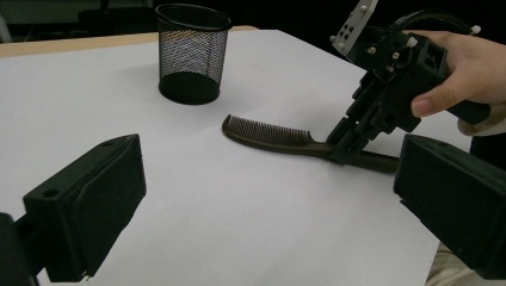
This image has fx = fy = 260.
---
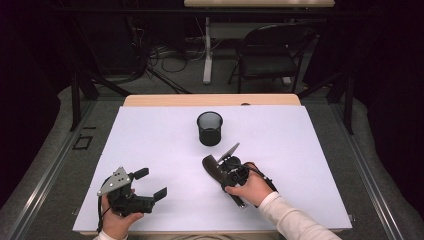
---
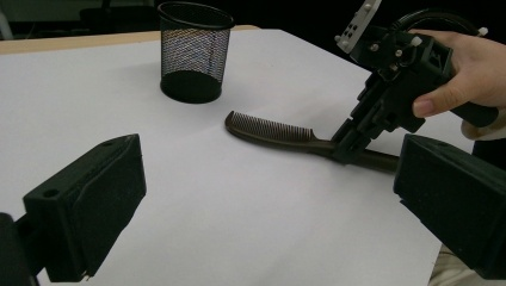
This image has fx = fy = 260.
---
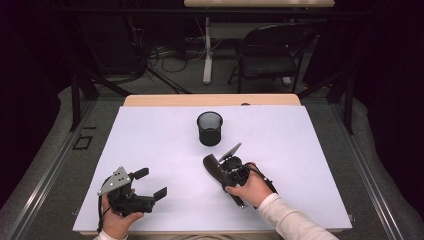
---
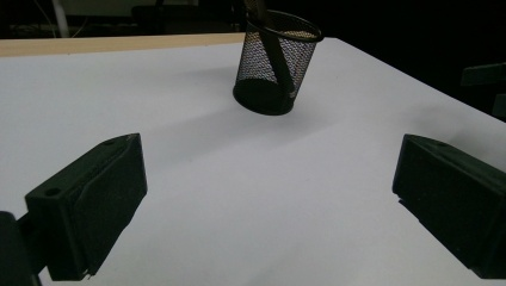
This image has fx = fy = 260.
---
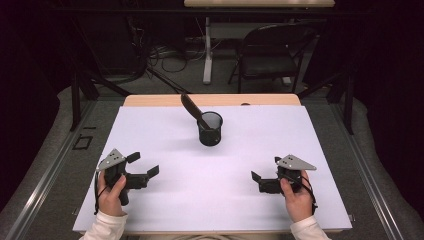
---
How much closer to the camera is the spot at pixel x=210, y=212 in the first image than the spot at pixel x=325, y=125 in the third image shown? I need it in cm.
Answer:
14.4 centimetres
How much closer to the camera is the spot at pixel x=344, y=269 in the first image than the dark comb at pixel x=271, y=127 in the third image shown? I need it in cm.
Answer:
11.1 centimetres
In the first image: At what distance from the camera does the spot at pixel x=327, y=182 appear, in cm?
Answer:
about 27.3 centimetres
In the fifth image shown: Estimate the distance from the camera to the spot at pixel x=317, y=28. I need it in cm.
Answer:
about 30.2 centimetres
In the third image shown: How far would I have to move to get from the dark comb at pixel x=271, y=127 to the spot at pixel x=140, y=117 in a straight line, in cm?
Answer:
about 15.0 centimetres
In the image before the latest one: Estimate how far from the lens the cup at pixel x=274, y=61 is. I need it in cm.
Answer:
about 27.6 centimetres
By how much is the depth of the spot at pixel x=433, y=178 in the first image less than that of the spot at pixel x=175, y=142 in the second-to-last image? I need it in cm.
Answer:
17.2 centimetres
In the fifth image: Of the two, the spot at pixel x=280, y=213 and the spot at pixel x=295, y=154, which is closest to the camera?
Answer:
the spot at pixel x=280, y=213
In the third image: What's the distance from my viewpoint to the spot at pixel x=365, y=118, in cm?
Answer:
about 25.5 centimetres
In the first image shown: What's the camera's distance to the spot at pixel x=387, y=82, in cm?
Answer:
about 23.5 centimetres
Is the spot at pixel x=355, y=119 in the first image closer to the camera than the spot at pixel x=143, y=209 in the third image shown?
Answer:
no
